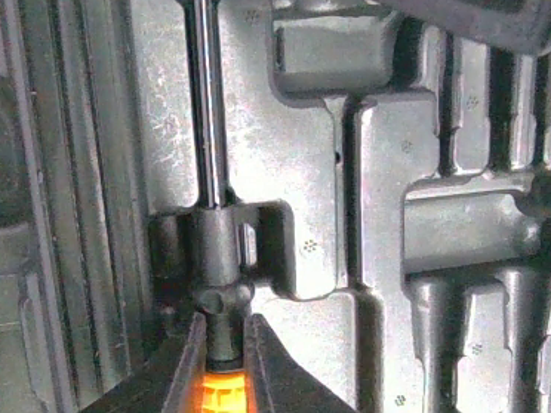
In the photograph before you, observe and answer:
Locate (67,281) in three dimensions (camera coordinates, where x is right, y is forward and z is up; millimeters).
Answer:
(-48, 129, -17)

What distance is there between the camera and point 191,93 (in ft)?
0.451

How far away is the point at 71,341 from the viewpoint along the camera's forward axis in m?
0.132

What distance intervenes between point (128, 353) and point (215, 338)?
0.88 inches

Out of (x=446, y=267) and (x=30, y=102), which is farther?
(x=446, y=267)

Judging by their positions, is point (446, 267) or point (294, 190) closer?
point (294, 190)

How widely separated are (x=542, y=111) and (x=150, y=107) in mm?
107

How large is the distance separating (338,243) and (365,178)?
0.061 feet

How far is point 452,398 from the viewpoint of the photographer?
17.3 centimetres

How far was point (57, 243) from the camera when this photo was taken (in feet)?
0.415

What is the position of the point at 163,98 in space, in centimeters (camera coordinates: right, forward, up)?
(-2.6, 13.5, 2.5)

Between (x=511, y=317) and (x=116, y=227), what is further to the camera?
(x=511, y=317)

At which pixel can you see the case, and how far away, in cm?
(453, 264), 17.6 cm

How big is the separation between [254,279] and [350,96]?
0.054m

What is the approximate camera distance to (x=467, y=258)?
0.583ft

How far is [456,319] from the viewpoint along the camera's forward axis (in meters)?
0.171

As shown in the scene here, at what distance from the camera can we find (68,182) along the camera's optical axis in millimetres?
125

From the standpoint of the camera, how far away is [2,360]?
0.133m
